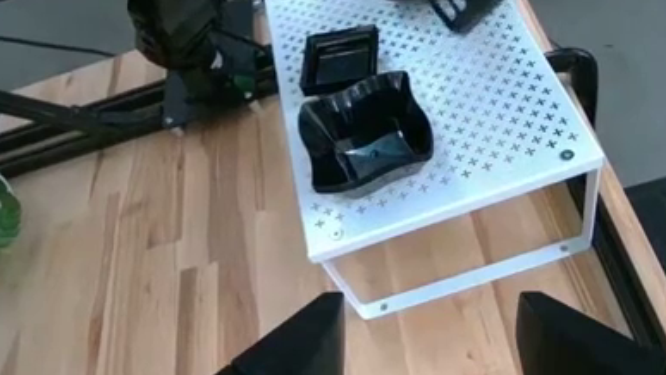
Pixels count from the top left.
[INFO] front-most of pixel column 207, row 126, pixel column 549, row 374: pixel column 549, row 374
[INFO] distance from camera to pixel column 634, row 178 (meters): 1.395
[INFO] distance camera to pixel column 513, row 18 (meters): 0.471
[INFO] closer: pixel column 246, row 81 or pixel column 357, row 88: pixel column 357, row 88
[INFO] pixel column 141, row 238 distance from lens (meters): 0.655
[INFO] pixel column 549, row 374 ↔ pixel column 357, row 88 distance (meters): 0.358
